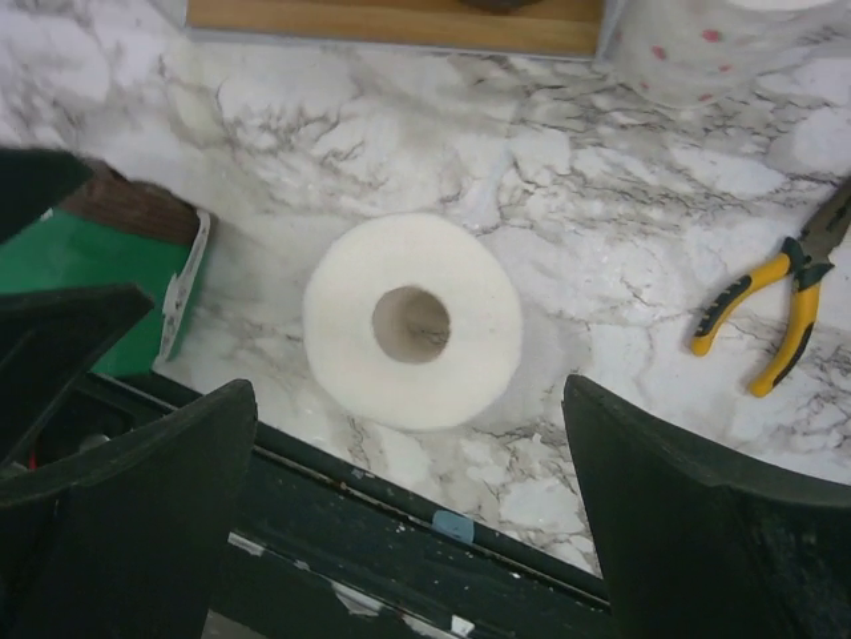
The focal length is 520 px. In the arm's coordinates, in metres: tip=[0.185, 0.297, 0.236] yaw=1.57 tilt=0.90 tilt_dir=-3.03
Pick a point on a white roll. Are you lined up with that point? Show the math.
White roll: at (439, 280)
Where the gripper would land if it went straight down: (446, 366)
Offset right in the picture ≈ -0.003 m
Offset up in the picture ≈ 0.042 m
Picture right, in the arm's axes = (cos(yaw), sin(yaw)) = (cos(1.57), sin(1.57)) = (0.001, 1.000)
Picture up, in the arm's axes = (-sin(yaw), cos(yaw)) = (-1.000, 0.001)
Move = offset right × picture right + offset up × picture up = -0.003 × (0.001, 1.000) + 0.042 × (-1.000, 0.001) = (-0.042, -0.003) m
Target = tip + move = (0.185, 0.297) + (-0.042, -0.003) = (0.143, 0.294) m
Length of the move = √((-0.042)² + (-0.003)²) = 0.042 m
Lined up (within 0.02 m)? 0.042 ≥ 0.02, so no
